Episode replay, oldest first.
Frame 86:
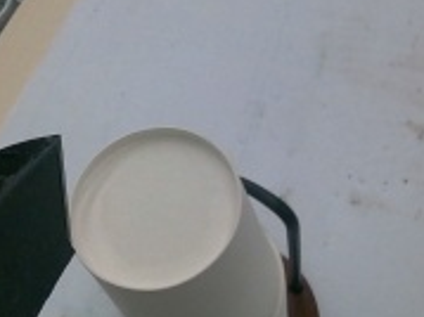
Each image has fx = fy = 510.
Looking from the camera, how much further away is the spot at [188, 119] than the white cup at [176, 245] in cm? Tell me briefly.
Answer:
Around 25.1 centimeters deeper.
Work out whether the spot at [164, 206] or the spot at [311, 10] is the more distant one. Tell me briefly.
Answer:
Probably the spot at [311, 10].
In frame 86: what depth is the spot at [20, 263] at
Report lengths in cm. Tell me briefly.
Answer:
Approximately 8.2 centimeters.
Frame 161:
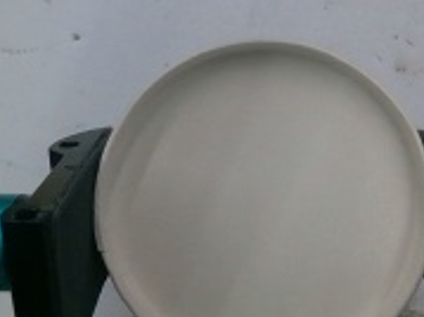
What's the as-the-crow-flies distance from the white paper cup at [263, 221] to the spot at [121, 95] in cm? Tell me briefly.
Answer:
That's roughly 25.2 centimeters.
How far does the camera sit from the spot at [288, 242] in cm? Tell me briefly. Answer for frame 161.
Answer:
Around 8.3 centimeters.
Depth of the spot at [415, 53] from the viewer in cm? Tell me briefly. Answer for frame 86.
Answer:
Maybe 41.0 centimeters.
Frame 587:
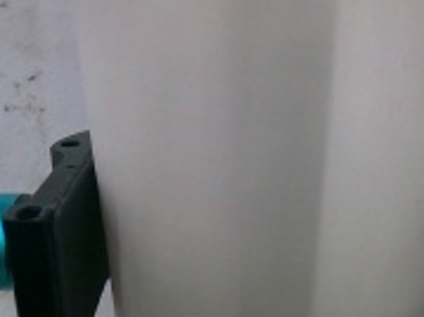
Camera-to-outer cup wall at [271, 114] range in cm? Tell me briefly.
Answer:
Somewhere near 5.8 centimeters.
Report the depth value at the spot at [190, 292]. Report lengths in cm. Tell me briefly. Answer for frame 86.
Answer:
15.5 centimeters, roughly.
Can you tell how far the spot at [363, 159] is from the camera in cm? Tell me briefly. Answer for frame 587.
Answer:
I'd estimate 6.1 centimeters.
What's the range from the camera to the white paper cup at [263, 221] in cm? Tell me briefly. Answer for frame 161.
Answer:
Estimated at 8.4 centimeters.
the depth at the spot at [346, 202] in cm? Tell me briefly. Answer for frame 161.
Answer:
That's 8.3 centimeters.
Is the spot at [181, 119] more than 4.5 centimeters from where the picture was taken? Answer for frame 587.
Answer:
yes
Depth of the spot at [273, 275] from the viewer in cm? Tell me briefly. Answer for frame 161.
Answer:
Approximately 8.2 centimeters.
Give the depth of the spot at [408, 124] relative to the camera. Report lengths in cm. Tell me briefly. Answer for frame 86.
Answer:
38.0 centimeters.
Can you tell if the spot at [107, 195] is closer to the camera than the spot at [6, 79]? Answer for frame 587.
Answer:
yes
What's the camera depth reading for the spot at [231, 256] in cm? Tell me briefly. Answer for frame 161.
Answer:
It's roughly 8.3 centimeters from the lens.
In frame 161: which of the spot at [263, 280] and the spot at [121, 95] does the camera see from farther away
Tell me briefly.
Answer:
That would be the spot at [121, 95].
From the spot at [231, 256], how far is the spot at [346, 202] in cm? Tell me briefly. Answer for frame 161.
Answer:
They're about 2.1 centimeters apart.
